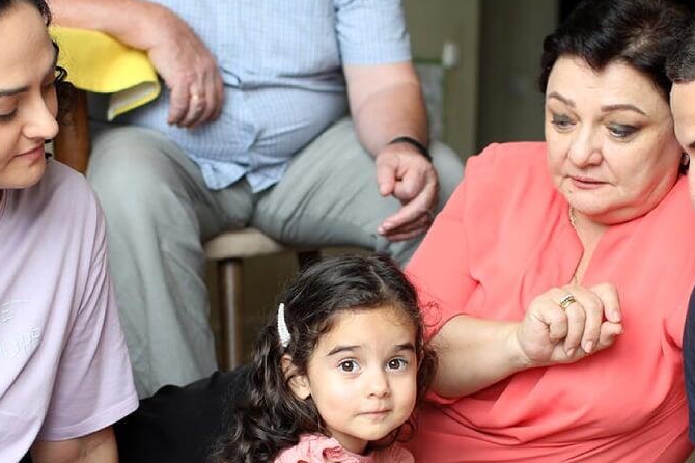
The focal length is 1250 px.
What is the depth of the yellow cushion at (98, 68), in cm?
226.8
